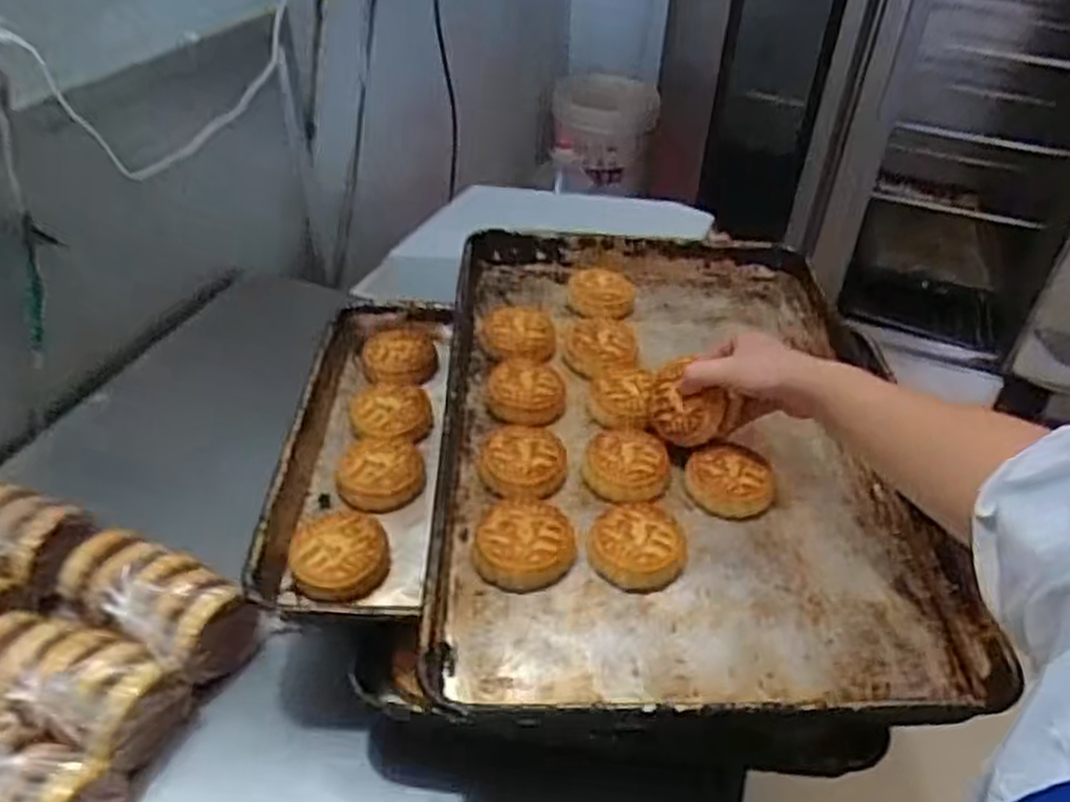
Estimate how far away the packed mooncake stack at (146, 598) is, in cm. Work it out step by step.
Opposite edges: (76, 545), (249, 657)
True size ≈ 17.2 cm
Apparent size = √((249 − 76)² + (657 − 545)²) = 206 px
Focal length ≈ 810 px
Distance = focal length × true size / apparent size = 810 × 17.2 / 206 = 67.6 cm
